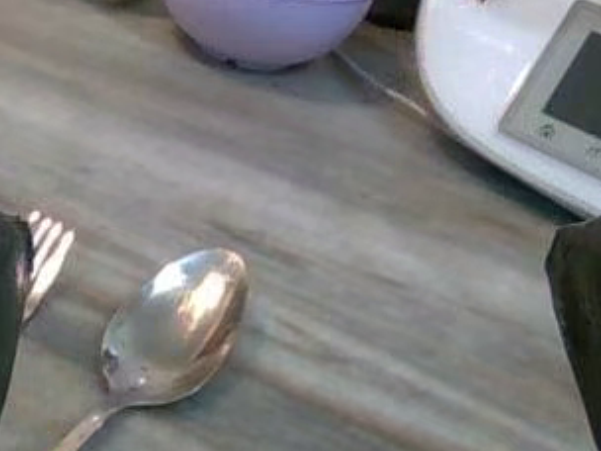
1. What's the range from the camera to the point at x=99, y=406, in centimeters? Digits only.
24.5
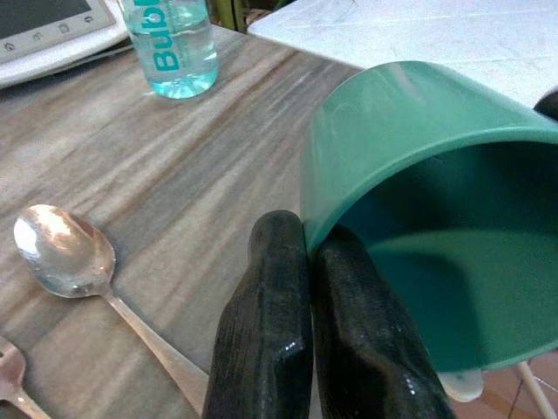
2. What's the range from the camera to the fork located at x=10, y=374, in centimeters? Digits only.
16.3
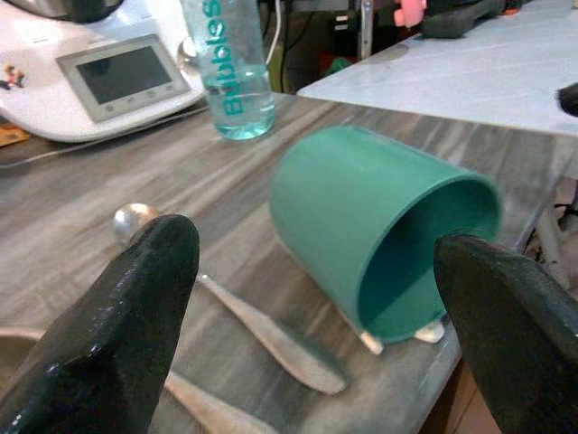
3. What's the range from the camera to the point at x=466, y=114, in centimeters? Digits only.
37.4
